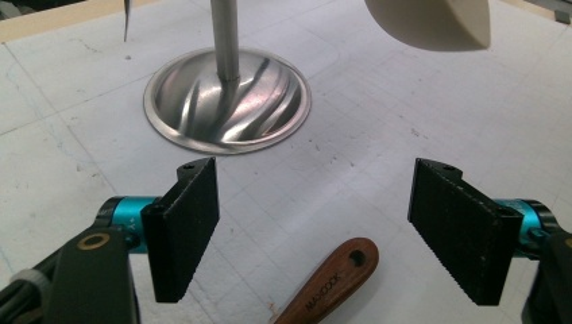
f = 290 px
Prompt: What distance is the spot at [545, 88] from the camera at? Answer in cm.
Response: Around 32.3 centimetres.

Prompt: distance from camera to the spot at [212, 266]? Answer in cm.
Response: Around 17.2 centimetres.

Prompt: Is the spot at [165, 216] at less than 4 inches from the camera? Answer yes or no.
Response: Yes.

